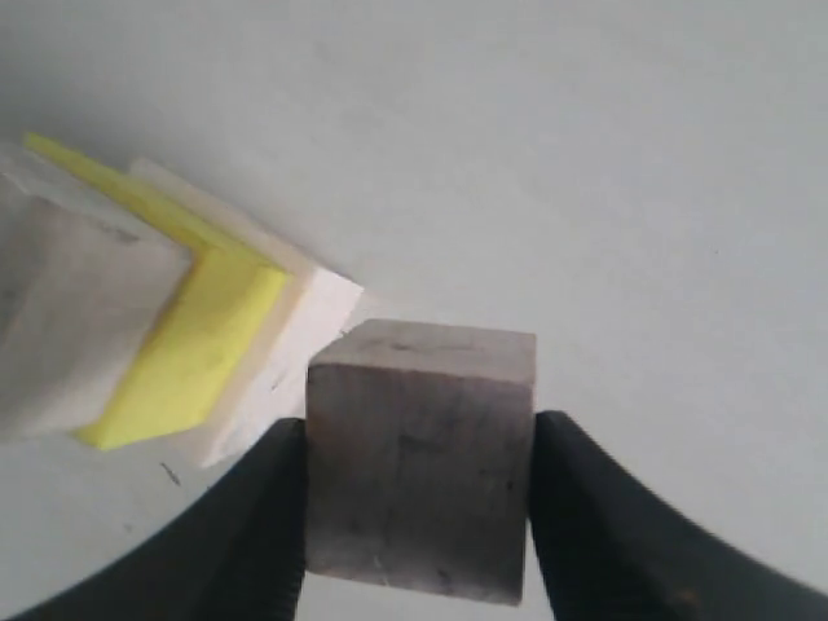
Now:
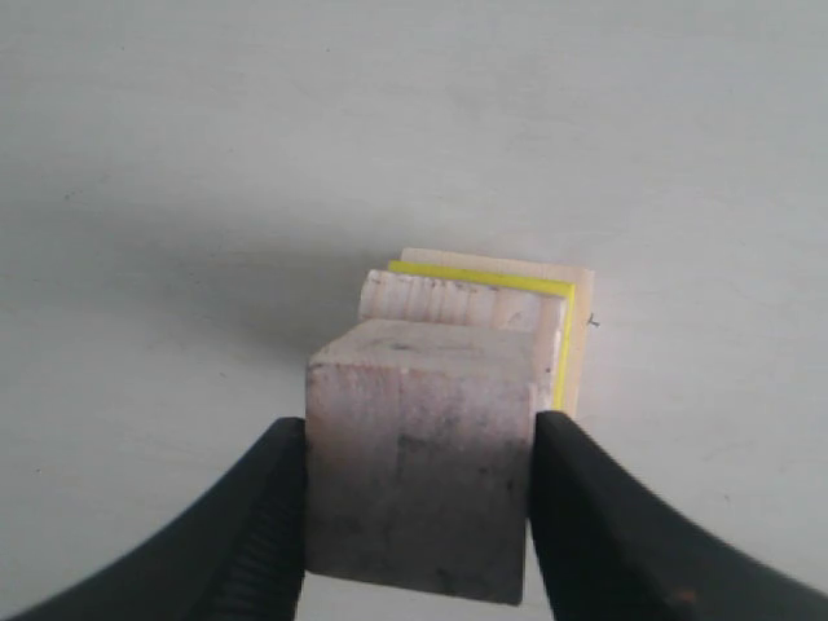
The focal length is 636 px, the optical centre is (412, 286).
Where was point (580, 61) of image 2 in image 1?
[456, 74]
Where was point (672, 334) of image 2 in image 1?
hidden
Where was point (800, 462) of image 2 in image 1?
hidden
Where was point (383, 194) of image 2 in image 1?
[209, 118]
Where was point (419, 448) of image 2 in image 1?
moved
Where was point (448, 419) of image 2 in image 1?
moved
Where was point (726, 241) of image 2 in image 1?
[511, 313]
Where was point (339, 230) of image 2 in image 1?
[148, 135]
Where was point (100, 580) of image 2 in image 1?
on the gripper
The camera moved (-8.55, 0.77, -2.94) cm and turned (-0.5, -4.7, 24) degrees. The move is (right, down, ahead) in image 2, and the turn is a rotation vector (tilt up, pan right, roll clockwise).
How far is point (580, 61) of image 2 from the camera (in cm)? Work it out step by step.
Match in image 1: (456, 74)
Lens distortion: small
Without the rotation = (456, 74) rotated by (0.5, 4.7, -24) degrees = (415, 57)
Parallax in x = 415 - 580 = -165 px
Pixels from centre = 415 - 412 = 3 px
Depth = (focal length × move right - pixels from centre × move ahead) / parallax = (636 × (-8.55) - 3 × (-2.94)) / (-165) = (-5437.8 - (-8.82)) / (-165) = -5428.98 / (-165) = 32.9 cm
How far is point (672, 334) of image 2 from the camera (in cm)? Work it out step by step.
Match in image 1: hidden, so can't triangulate
Depth by eye ≈ 32.1 cm
